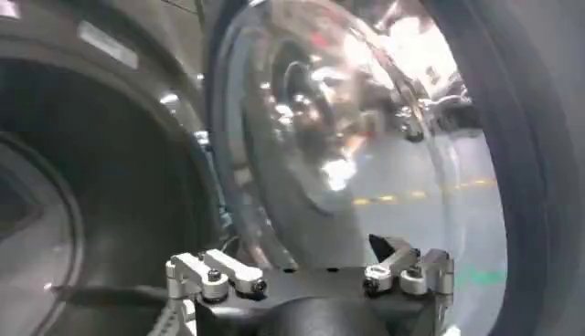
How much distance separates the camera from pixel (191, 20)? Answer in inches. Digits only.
21.0

